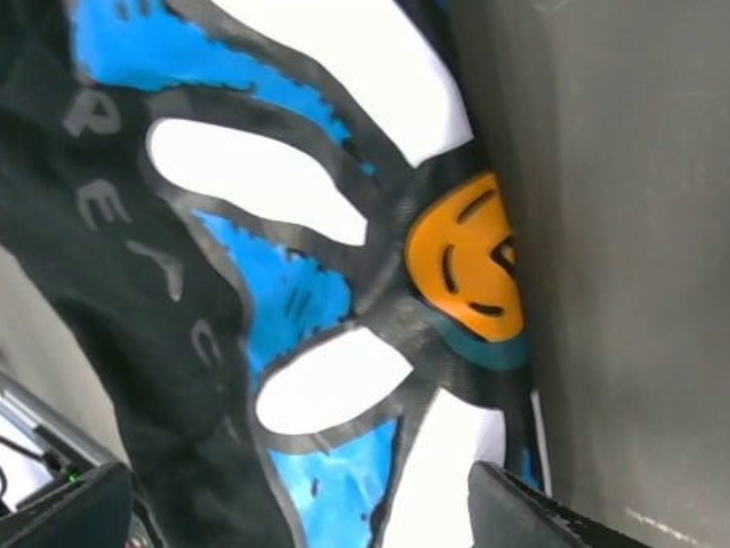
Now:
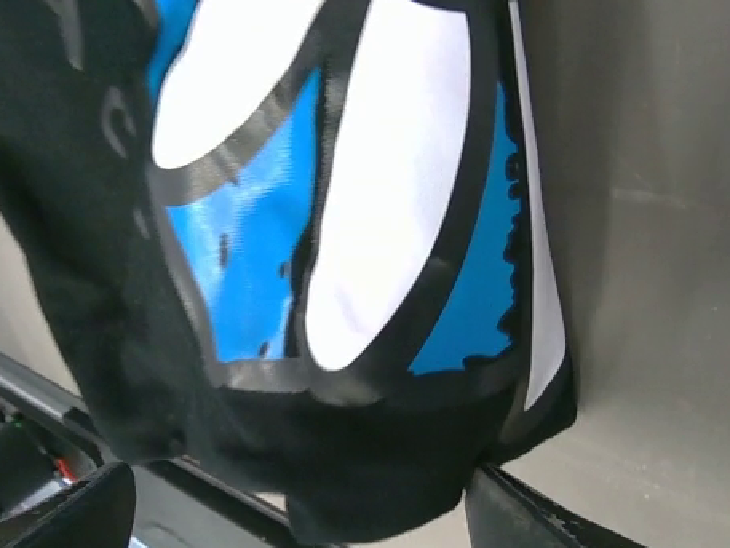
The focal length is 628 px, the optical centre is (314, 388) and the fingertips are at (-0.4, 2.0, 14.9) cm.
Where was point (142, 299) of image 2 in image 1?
[222, 465]
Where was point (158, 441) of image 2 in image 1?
out of view
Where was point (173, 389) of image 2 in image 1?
[238, 528]
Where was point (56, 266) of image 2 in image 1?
[140, 415]
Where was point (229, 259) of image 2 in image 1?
[319, 493]
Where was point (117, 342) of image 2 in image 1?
[189, 483]
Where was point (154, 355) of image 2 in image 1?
[228, 506]
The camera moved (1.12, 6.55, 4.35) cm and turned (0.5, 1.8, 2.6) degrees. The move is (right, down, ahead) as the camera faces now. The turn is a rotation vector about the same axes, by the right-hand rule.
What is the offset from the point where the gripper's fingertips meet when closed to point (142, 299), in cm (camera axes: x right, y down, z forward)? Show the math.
In image 1: (222, 465)
Lens distortion: small
With the camera's turn undone = (222, 465) rotated by (-0.5, -1.8, -2.6) degrees = (205, 476)
Shift in y = 476 - 299 = 177 px
Pixels from centre = 476 - 388 = 88 px
Depth = (focal length · move down - pixels from centre · move ahead) / shift = (628 · 6.55 - 88 · 4.35) / 177 = (4113.4 - 382.8) / 177 = 3730.6 / 177 = 21.1 cm
Right of the camera = (x - centre x) · depth / focal length = (142 - 314) · 21.1 / 628 = -5.8 cm
Down from the camera = (y - centre y) · depth / focal length = (299 - 388) · 21.1 / 628 = -3.0 cm
Offset = (right, down, depth) - fingertips = (-5.8, -3.0, 21.1) - (-0.4, 2.0, 14.9) = (-5.4, -5.0, 6.2) cm
Would closing now pinch that exact spot? no
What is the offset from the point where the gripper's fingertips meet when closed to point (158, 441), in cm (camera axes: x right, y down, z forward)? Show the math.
In image 1: out of view, so can't triangulate
Estimated depth ≈ 24.4 cm
Right of the camera = (x - centre x) · depth / focal length = (158 - 314) · 24.4 / 628 = -6.1 cm
Down from the camera = (y - centre y) · depth / focal length = (441 - 388) · 24.4 / 628 = 2.1 cm
Offset = (right, down, depth) - fingertips = (-6.1, 2.1, 24.4) - (-0.4, 2.0, 14.9) = (-5.7, 0.1, 9.5) cm
Would closing now pinch that exact spot? no
